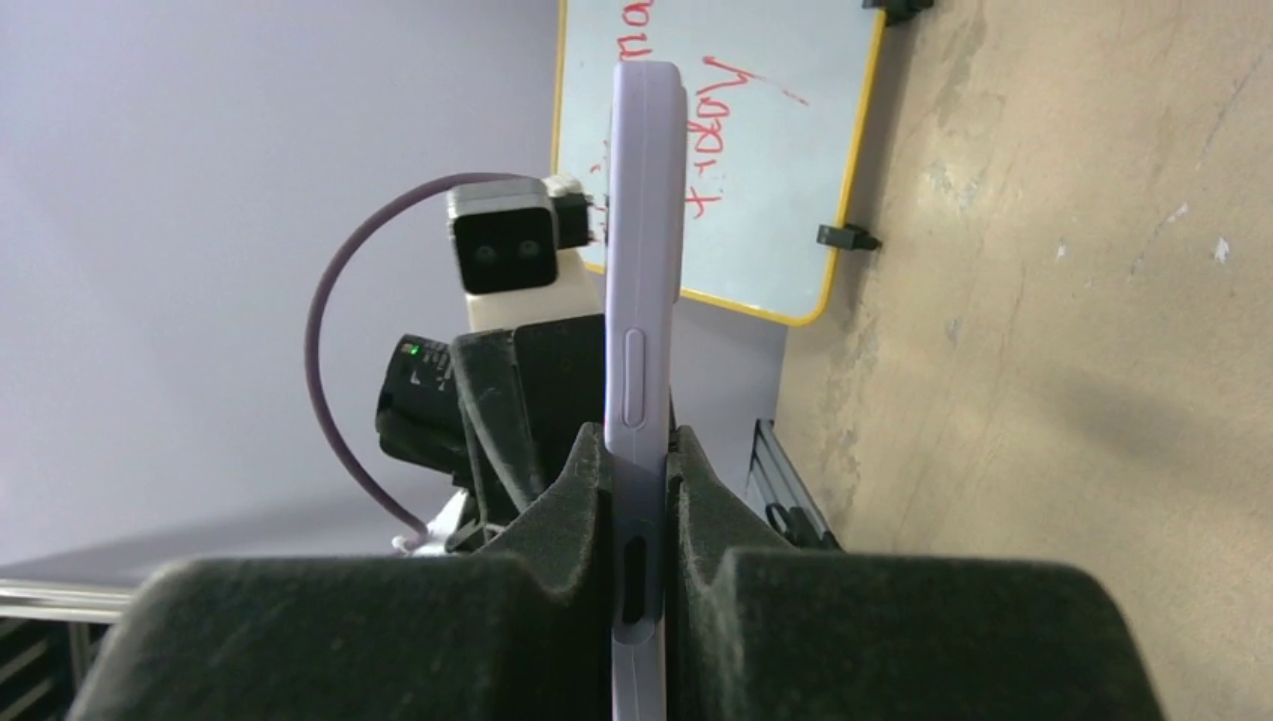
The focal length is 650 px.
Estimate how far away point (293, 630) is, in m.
0.032
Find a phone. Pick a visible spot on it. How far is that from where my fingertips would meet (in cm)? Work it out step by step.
Where the fingertips would meet: at (641, 438), depth ~ 15.0 cm
Phone: at (647, 111), depth ~ 10.3 cm
Ahead = object depth - fingertip depth = 10.3 - 15.0 = -4.7 cm
Right of the fingertips ~ 0.1 cm
Down from the fingertips ~ -5.6 cm
Straight-line distance = sqrt(ahead**2 + right**2 + down**2) = sqrt((-4.7)**2 + 0.1**2 + (-5.6)**2) = 7.3 cm
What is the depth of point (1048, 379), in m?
0.256
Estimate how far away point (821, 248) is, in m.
0.470
